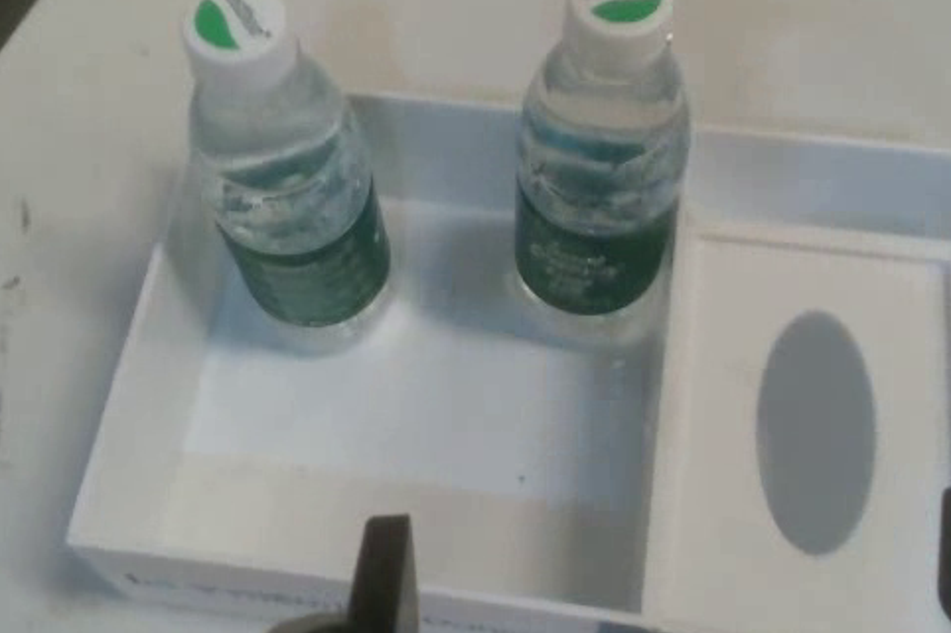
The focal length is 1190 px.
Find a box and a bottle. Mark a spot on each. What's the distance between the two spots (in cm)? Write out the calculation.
Box: pixel (717, 519), depth: about 40.4 cm
Bottle: pixel (279, 158), depth: about 38.6 cm
Difference in the image plane: about 18.8 cm
Depth difference = 40.4 - 38.6 = 1.8 cm
Total distance = sqrt(difference in the image plane^2 + depth difference^2) = sqrt(18.8^2 + 1.8^2) = 18.9 cm
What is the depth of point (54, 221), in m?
0.555
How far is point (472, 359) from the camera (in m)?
0.514
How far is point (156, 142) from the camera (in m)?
0.573
